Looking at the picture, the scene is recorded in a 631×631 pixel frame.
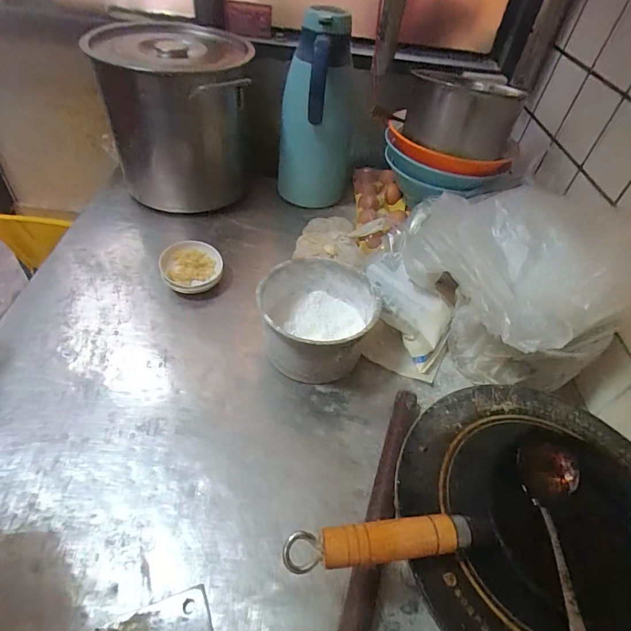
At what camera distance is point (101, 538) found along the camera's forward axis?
38.6 centimetres

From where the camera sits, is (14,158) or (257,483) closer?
(257,483)

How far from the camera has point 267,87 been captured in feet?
2.93

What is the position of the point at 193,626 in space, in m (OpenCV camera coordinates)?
(-0.106, 0.270, 0.348)

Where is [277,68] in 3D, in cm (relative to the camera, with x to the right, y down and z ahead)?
(-7.4, -48.9, 79.3)

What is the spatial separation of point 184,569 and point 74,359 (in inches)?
11.76

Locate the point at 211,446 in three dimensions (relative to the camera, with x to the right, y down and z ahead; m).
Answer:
(-0.119, 0.151, 0.461)

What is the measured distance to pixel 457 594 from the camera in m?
0.32

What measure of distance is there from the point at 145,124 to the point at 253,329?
44.4cm

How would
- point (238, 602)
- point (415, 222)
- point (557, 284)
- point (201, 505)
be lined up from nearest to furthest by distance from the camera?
point (238, 602) < point (201, 505) < point (557, 284) < point (415, 222)

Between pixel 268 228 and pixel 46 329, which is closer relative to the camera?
pixel 46 329

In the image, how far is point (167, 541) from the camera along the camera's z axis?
1.288 feet

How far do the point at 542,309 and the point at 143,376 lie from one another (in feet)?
1.61

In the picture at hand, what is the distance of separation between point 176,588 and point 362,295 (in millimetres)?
383

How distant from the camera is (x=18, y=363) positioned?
504 mm

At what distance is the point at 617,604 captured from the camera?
317 mm

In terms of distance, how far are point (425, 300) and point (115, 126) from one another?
64.2 cm

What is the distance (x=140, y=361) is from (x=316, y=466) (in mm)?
269

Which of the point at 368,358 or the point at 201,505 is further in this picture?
the point at 368,358

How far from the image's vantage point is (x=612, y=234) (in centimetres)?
46.2

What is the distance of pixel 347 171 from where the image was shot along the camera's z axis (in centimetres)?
115.9

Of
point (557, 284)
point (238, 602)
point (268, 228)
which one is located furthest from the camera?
point (268, 228)

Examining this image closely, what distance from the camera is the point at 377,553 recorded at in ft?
0.96
